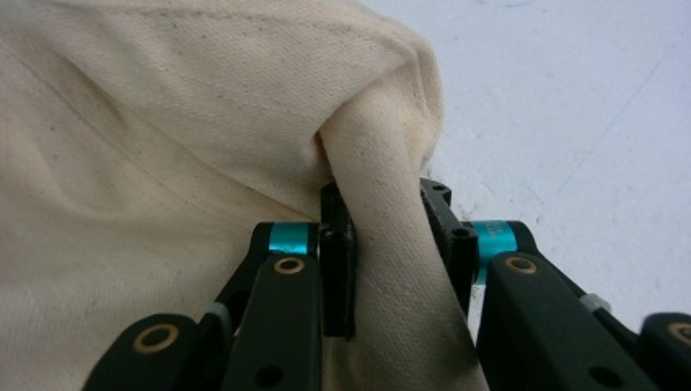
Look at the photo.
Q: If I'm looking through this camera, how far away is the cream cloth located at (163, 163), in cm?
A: About 9.3 cm.
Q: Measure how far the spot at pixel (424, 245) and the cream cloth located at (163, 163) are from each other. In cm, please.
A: About 6.9 cm.
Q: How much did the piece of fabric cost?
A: Can't tell from the photo.
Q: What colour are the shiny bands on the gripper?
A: Teal blue
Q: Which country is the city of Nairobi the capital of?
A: Nairobi is the capital of Kenya.
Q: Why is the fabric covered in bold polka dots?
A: It isn't; the fabric is plain.
